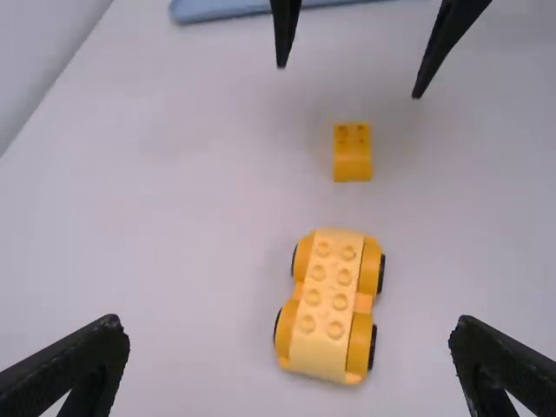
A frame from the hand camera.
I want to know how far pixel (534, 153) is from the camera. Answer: 27.4 centimetres
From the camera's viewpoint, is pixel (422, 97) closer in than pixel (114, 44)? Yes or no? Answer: yes
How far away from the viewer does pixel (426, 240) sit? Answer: 25.0 centimetres
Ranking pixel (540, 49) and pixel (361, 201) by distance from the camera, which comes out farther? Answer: pixel (540, 49)
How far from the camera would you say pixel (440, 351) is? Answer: 20.9 centimetres
